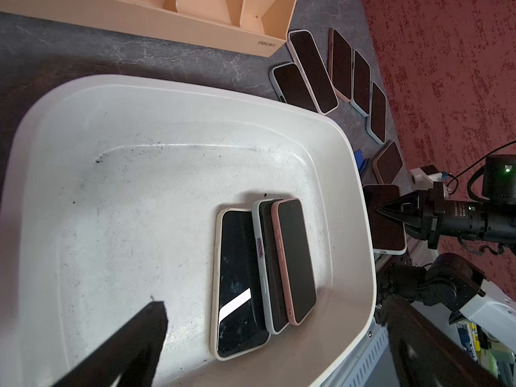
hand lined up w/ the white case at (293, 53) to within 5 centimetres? Nope.
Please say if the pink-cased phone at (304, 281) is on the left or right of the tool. Right.
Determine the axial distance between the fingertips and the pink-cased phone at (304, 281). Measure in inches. 6.5 inches.
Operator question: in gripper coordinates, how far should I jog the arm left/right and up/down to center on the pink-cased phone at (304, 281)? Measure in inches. 1.6 inches to the right / 6.8 inches down.
